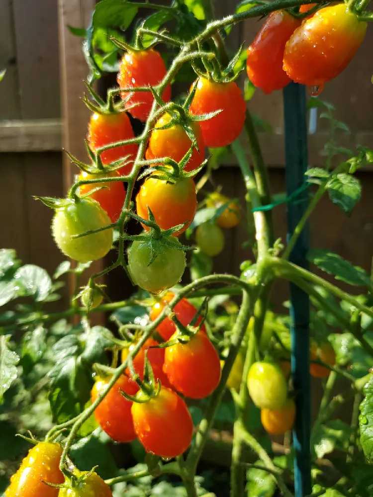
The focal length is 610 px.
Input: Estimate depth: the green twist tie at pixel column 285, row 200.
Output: about 35.6 centimeters
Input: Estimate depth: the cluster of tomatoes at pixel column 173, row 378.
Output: about 31.4 centimeters
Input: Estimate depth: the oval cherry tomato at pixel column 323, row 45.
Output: about 26.9 centimeters
